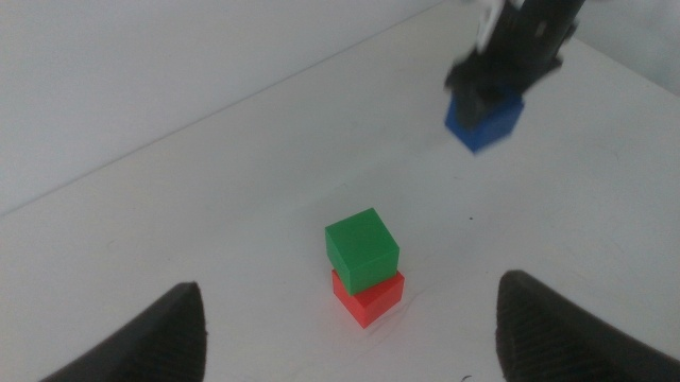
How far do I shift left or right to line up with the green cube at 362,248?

Right by 16 millimetres.

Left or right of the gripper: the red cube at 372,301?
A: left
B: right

B

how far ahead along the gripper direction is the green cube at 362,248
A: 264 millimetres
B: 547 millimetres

A

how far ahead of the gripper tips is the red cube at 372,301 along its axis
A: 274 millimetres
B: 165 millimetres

A

